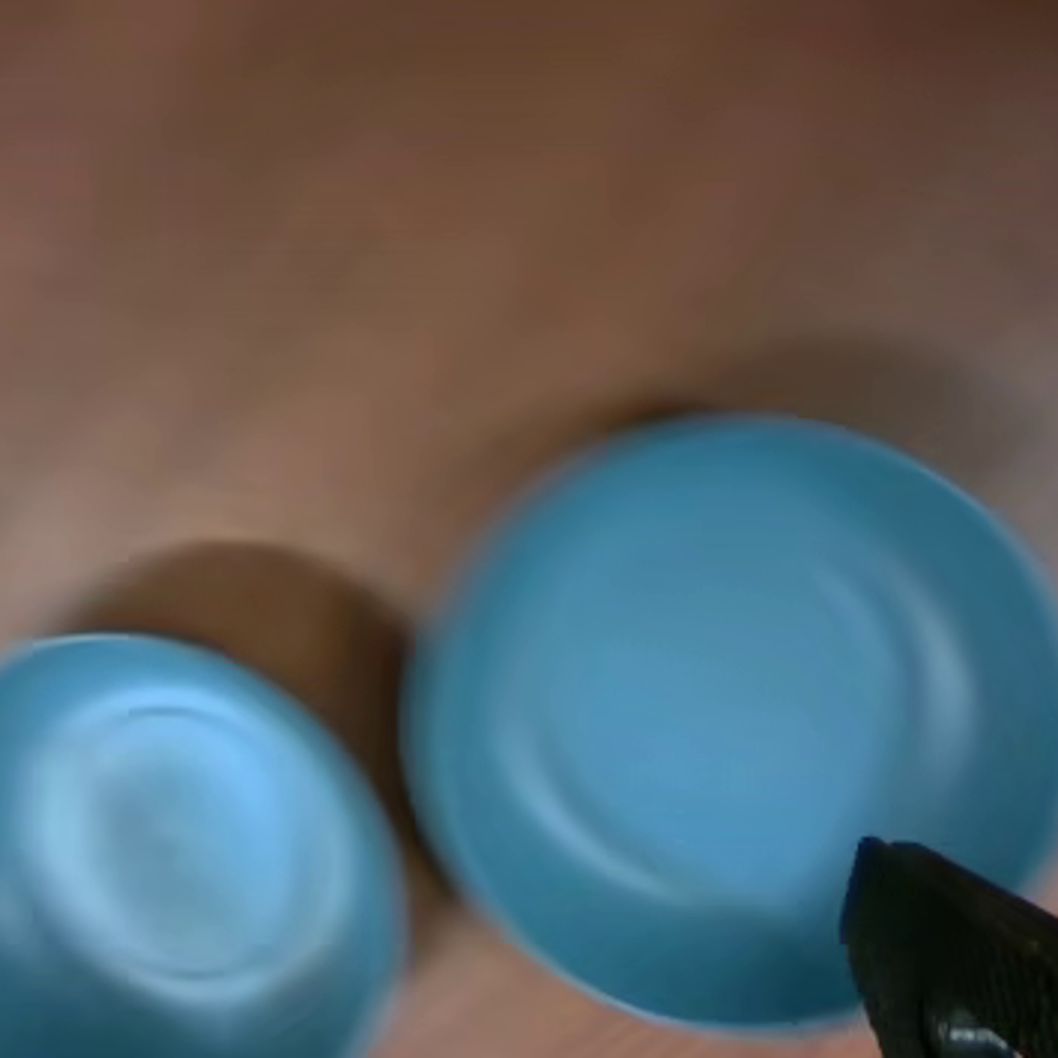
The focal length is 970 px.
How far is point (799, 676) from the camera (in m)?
0.34
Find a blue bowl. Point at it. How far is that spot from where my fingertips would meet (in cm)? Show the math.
Where the fingertips would meet: pixel (405, 879), depth ≈ 9.5 cm
Blue bowl: pixel (751, 664), depth ≈ 34.4 cm
Ahead = object depth - fingertip depth = 34.4 - 9.5 = 24.9 cm
Right of the fingertips ≈ 12.3 cm
Down from the fingertips ≈ 1.6 cm
Total distance = √(ahead² + right² + down²) = √(24.9² + 12.3² + 1.6²) = 27.8 cm
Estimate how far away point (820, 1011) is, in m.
0.33
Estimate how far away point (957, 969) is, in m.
0.08
